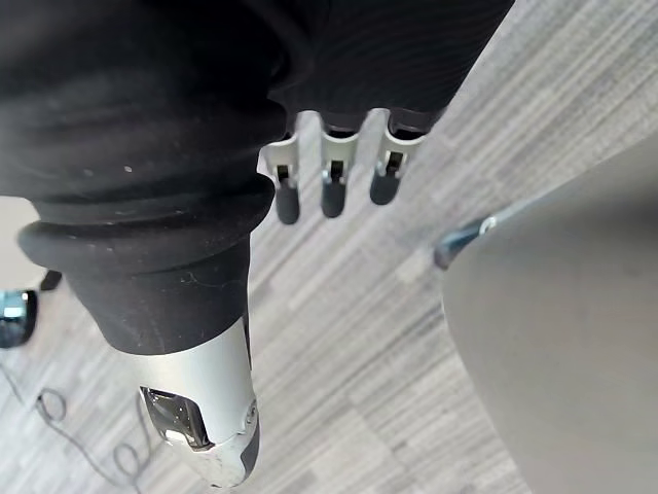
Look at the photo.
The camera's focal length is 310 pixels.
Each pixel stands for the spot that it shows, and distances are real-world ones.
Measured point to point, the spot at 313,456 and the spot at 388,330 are 32.1 cm apart.
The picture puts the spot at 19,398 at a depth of 103.6 cm.
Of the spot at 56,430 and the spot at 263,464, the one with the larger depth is the spot at 56,430.
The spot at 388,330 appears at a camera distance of 57.3 cm.
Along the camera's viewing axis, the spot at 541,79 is 46.7 cm out.
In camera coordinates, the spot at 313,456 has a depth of 64.2 cm.
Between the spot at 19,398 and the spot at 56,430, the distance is 22.3 cm.
